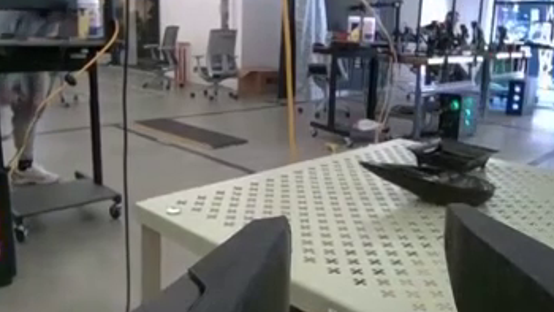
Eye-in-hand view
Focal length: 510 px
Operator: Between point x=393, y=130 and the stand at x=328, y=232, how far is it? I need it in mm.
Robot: 4081 mm or so.
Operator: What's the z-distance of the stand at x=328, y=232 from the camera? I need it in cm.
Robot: Depth: 29.2 cm.
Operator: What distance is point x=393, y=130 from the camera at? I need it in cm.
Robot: I'd estimate 425.3 cm.
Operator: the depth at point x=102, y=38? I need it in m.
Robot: Roughly 2.422 m.
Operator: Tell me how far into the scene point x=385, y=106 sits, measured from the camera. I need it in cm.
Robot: Approximately 429.0 cm.
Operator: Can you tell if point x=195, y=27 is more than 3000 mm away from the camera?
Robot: Yes
